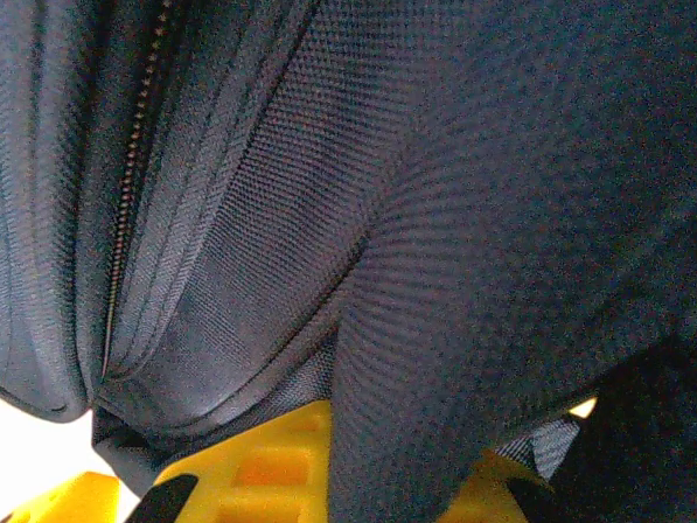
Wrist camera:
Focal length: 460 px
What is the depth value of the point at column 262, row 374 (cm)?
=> 10 cm.
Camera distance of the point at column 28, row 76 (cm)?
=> 7 cm.
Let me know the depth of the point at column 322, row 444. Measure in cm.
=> 7 cm.
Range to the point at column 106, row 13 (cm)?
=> 6 cm.
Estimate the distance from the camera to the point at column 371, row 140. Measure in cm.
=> 7 cm.
